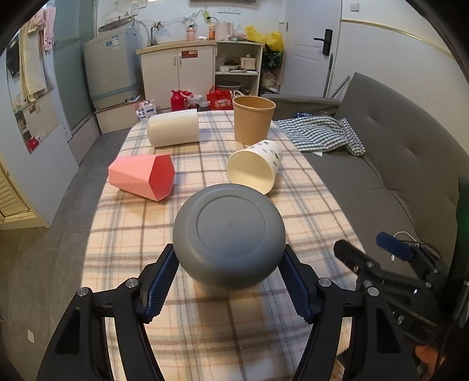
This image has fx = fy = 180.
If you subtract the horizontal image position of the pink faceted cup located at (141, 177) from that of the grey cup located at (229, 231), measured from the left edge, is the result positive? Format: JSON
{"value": "yes"}
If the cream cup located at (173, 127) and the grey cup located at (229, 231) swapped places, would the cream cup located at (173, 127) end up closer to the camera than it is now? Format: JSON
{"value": "yes"}
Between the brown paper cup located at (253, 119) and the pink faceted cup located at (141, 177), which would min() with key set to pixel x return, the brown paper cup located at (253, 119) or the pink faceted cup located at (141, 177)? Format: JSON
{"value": "the pink faceted cup"}
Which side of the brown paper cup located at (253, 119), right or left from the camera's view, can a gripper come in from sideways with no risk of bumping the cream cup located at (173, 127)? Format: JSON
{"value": "right"}
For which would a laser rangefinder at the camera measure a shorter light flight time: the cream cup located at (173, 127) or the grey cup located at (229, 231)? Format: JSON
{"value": "the grey cup"}
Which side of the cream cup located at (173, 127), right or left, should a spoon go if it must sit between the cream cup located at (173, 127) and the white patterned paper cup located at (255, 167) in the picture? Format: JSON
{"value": "right"}
